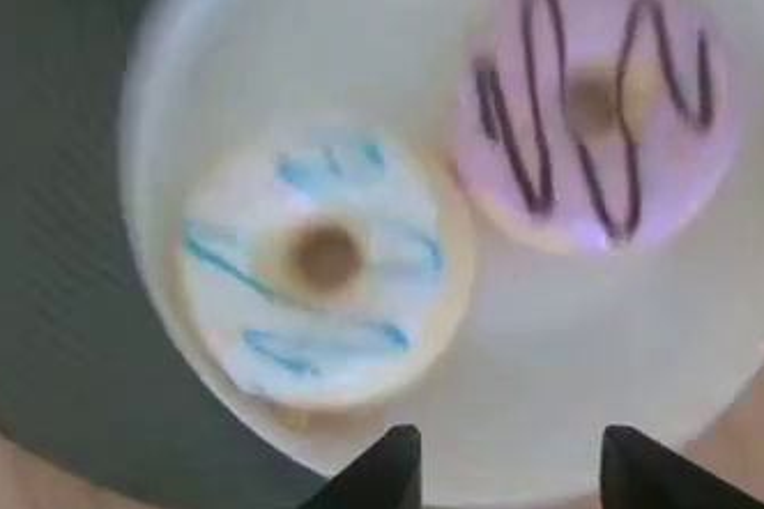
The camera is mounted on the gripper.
Operator: The white-iced donut at (327,233) remains still. In the picture, must the white plate at (316,17) travel down or up to get to it?
Robot: down
Operator: Is the pink-iced donut at (599,111) right of the claw? Reply YES or NO.
Robot: YES
Operator: Pretend the robot grabs the white plate at (316,17) and brings it to the pink-iced donut at (599,111). Does the gripper carry it left or right in the frame?
Robot: right
Operator: If the white-iced donut at (327,233) stays put, which way does the pink-iced donut at (599,111) go to reach it, right or left?
Robot: left
Operator: Looking at this image, if the gripper moves 8 cm forward, will the fingertips stop short of the white plate at (316,17)? Reply YES or NO.
Robot: YES
